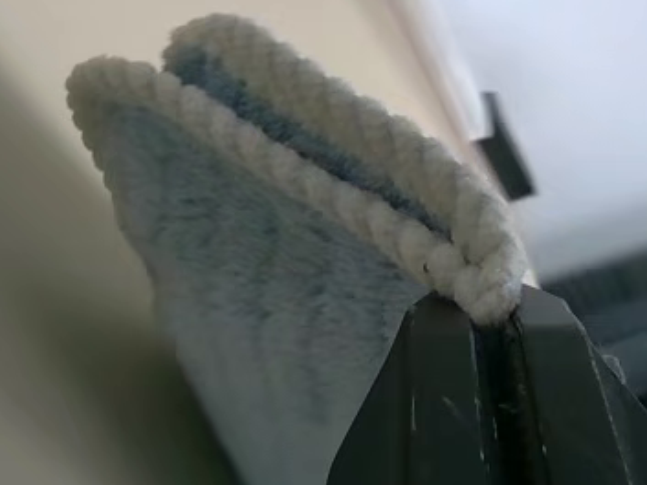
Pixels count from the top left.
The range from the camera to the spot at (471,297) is 78 mm.
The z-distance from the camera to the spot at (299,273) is 111 mm.
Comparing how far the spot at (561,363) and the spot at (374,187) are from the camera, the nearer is the spot at (561,363).
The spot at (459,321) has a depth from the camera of 76 mm.
